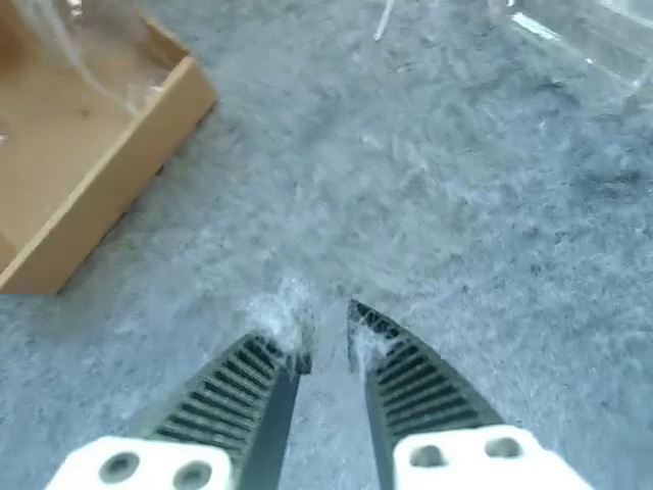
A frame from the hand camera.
**At what distance from the camera does point column 525, row 99 appear?**
24.4 cm

**Not the pixel distance, the real one: how far is point column 268, row 84 from point column 304, row 64?**
2.3 cm

**Of the two, point column 399, row 420 and point column 517, row 182, which is closest to the camera?**
point column 399, row 420

**How far into the scene is point column 26, row 435, counting from the camera?**
24.9 cm

